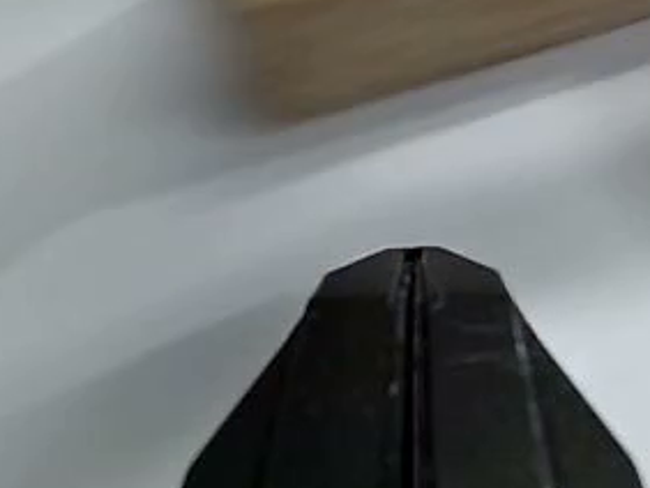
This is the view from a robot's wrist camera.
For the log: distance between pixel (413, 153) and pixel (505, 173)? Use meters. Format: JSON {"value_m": 0.018}
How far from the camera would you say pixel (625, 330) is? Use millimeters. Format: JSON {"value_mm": 104}
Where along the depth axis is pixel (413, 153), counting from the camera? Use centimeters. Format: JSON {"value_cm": 13.1}
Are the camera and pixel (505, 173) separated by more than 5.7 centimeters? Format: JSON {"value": true}
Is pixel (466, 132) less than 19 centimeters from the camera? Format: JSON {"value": true}
